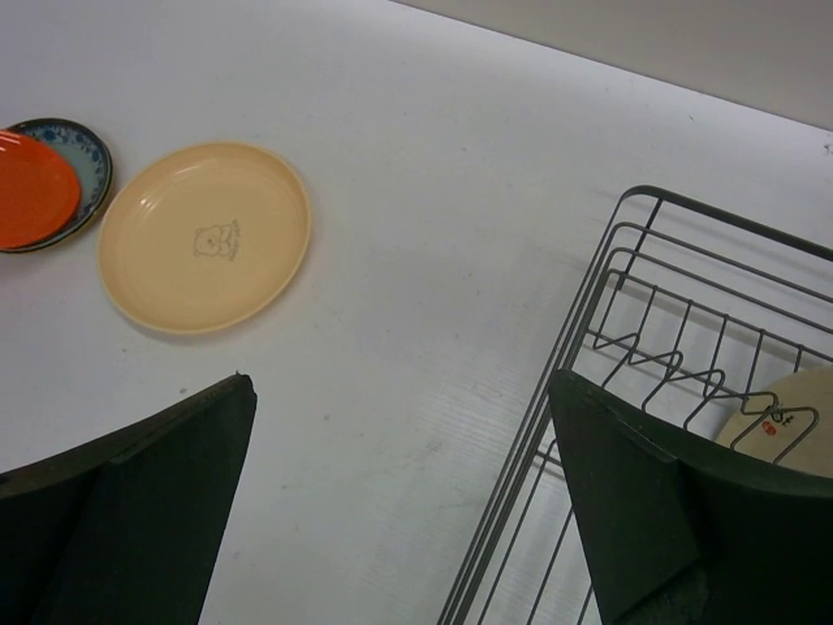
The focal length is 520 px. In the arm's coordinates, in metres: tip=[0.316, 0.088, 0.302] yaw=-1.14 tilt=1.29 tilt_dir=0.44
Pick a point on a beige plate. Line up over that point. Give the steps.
Beige plate: pixel (203, 240)
Going straight down, the gripper lands at: (427, 483)
Gap right in the picture: about -0.209 m
Gap up in the picture: about 0.221 m
Picture right, in the arm's axes = (cos(yaw), sin(yaw)) = (cos(-1.14), sin(-1.14)) = (0.418, -0.909)
Picture up, in the arm's axes = (-sin(yaw), cos(yaw)) = (0.909, 0.418)
Move = gap right * picture right + gap up * picture up = -0.209 * (0.418, -0.909) + 0.221 * (0.909, 0.418) = (0.114, 0.282) m
Target = tip + move = (0.316, 0.088) + (0.114, 0.282) = (0.430, 0.370) m
Distance to move = sqrt(0.114^2 + 0.282^2) = 0.304 m
Lined up already (within 0.02 m)? 0.304 >= 0.02, so no
